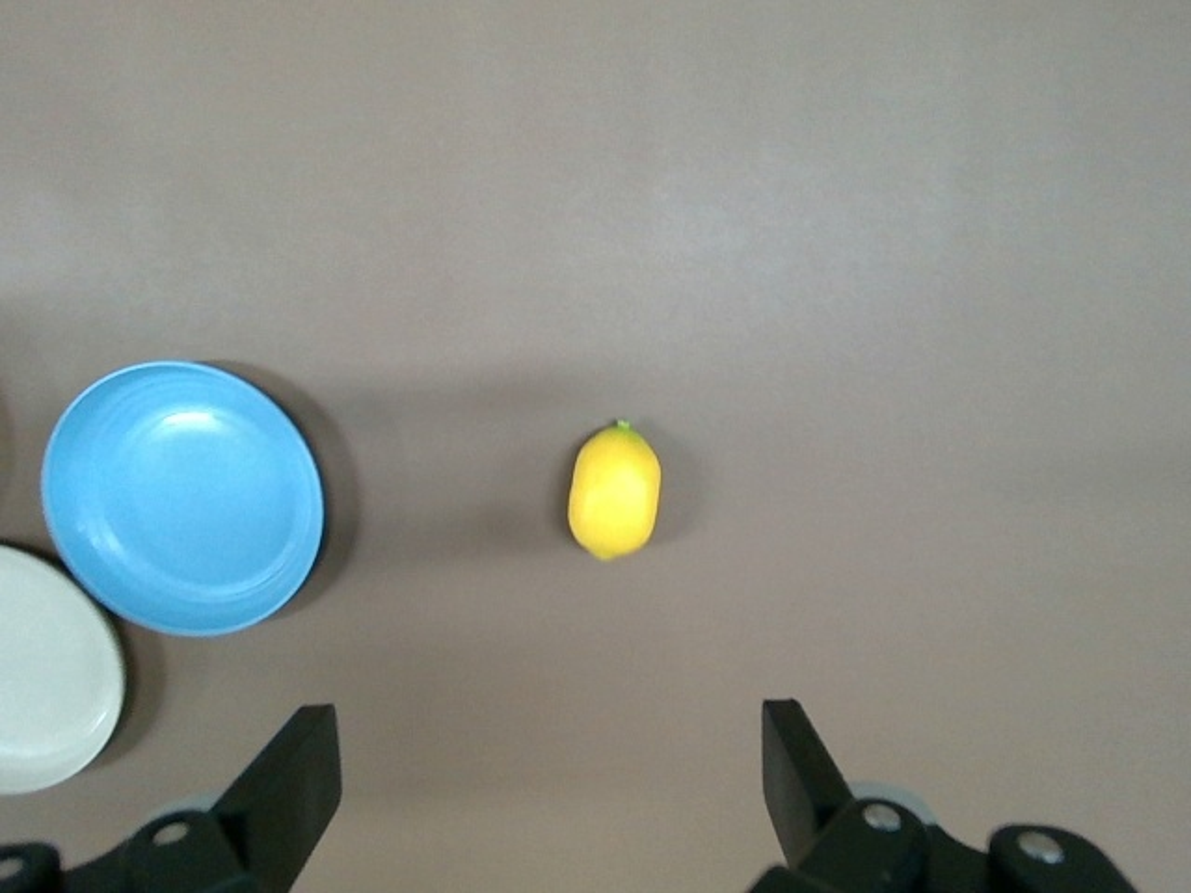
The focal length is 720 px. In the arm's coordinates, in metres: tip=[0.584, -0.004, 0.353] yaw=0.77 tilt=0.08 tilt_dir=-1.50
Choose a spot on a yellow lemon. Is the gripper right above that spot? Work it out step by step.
Yellow lemon: at (615, 492)
Spot straight below the gripper: (601, 462)
Offset right in the picture ≈ 0.008 m
Offset up in the picture ≈ -0.018 m
Picture right, in the arm's axes = (cos(yaw), sin(yaw)) = (cos(0.77), sin(0.77)) = (0.718, 0.696)
Picture up, in the arm's axes = (-sin(yaw), cos(yaw)) = (-0.696, 0.718)
Move = offset right × picture right + offset up × picture up = 0.008 × (0.718, 0.696) + (-0.018) × (-0.696, 0.718) = (0.018, -0.007) m
Goal = tip + move = (0.584, -0.004) + (0.018, -0.007) = (0.602, -0.011) m
Distance to move = √(0.018² + (-0.007)²) = 0.019 m
Lined up (within 0.02 m)? 0.019 < 0.02, so yes
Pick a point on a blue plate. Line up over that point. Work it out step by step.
Blue plate: at (185, 499)
Spot straight below the gripper: (601, 462)
Offset right in the picture ≈ -0.300 m
Offset up in the picture ≈ -0.032 m
Picture right, in the arm's axes = (cos(yaw), sin(yaw)) = (cos(0.77), sin(0.77)) = (0.718, 0.696)
Picture up, in the arm's axes = (-sin(yaw), cos(yaw)) = (-0.696, 0.718)
Move = offset right × picture right + offset up × picture up = -0.300 × (0.718, 0.696) + (-0.032) × (-0.696, 0.718) = (-0.193, -0.232) m
Goal = tip + move = (0.584, -0.004) + (-0.193, -0.232) = (0.391, -0.236) m
Distance to move = √((-0.193)² + (-0.232)²) = 0.302 m
Lined up already (within 0.02 m)? 0.302 ≥ 0.02, so no
